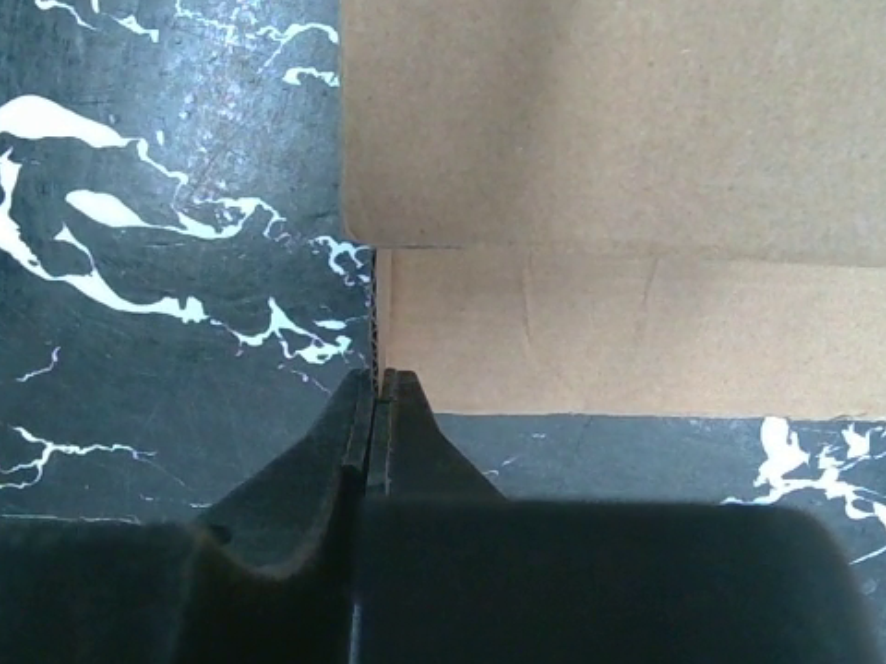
Q1. How far does the cardboard near column 774, row 85 lie from the point of view of this shot?
A. 37.0cm
B. 23.2cm
C. 9.2cm
D. 14.6cm
A1. D

Q2. Left or right of the claw is the cardboard near column 774, row 85?
A. left
B. right
A2. B

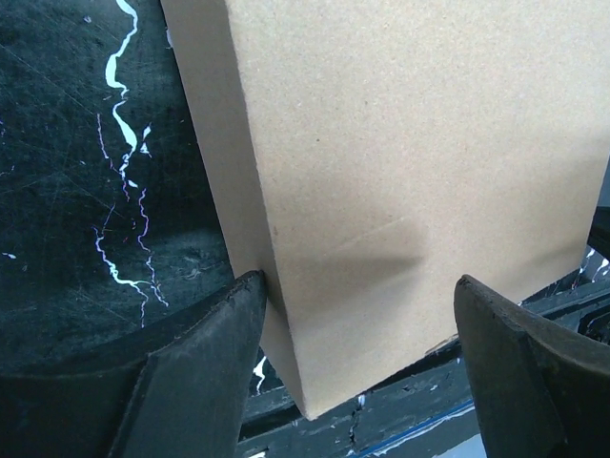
Q3. How far does the cardboard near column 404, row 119 lie from the point of view of this shot?
A. 12.6cm
B. 1.4cm
C. 6.1cm
D. 2.9cm
A3. A

Q4. Left or right of the claw is the cardboard?
A. left
B. right
A4. B

